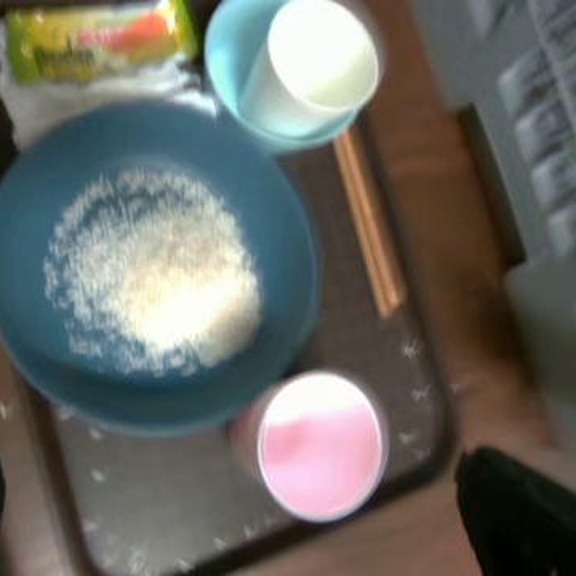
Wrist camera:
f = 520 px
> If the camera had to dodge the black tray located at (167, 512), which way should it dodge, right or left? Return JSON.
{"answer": "right"}
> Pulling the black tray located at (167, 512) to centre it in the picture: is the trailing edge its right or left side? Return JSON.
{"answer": "left"}
